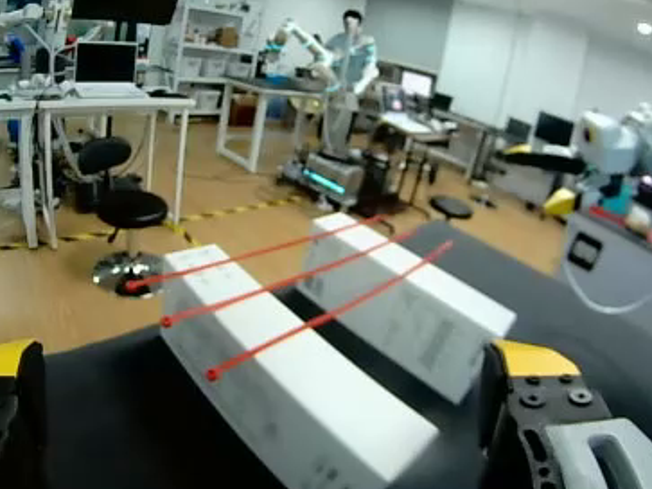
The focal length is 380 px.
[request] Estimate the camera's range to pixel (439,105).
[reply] 5.054 m
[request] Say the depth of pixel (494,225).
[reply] 3.578 m
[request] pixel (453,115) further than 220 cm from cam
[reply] yep
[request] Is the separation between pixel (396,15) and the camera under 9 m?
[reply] yep
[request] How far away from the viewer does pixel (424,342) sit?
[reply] 0.426 m
